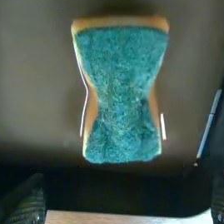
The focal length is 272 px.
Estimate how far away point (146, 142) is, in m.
0.178
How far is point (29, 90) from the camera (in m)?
0.186
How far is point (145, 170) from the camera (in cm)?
22.2
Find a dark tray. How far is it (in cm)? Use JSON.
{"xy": [14, 50], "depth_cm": 17.4}
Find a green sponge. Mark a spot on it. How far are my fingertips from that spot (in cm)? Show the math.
Where the fingertips would meet: at (128, 186), depth ≈ 9.5 cm
Green sponge: at (120, 91), depth ≈ 16.1 cm
Ahead = object depth - fingertip depth = 16.1 - 9.5 = 6.6 cm
Right of the fingertips ≈ -0.5 cm
Down from the fingertips ≈ -3.4 cm
Total distance = √(ahead² + right² + down²) = √(6.6² + (-0.5)² + (-3.4)²) = 7.4 cm
